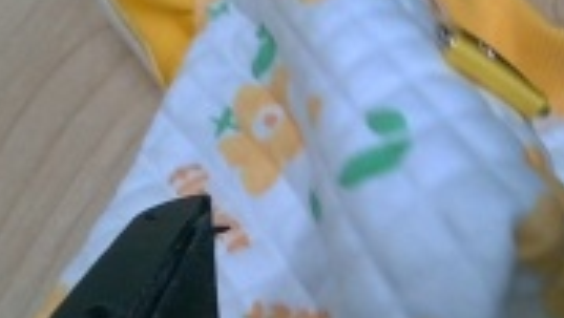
**Range to the printed white cloth located at [389, 253] in centimeters? Answer in JSON.**
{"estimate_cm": 8.3}

**Depth-wise, point [471, 165] or point [92, 29]: which comes first? Answer in JSON.**
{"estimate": "point [471, 165]"}

**quick q: point [99, 310] under 20 centimetres from the cam? Answer in JSON.**
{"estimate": true}

**distance camera point [458, 181]
Report lengths in centimeters. Answer in JSON.**
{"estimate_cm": 8.4}

**the camera and point [395, 181] less than 20 centimetres apart? Answer in JSON.**
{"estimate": true}

**Could you tell me how far apart point [471, 165] and the printed white cloth located at [389, 253] really are in centimeters? Answer in JSON.**
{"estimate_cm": 1.5}

**How far into the scene is point [99, 184], counting from the camera in centimeters? Answer in JSON.**
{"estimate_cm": 19.6}

**Has point [218, 143] got more than 40 centimetres of space between it and the camera? Answer in JSON.**
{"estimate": false}

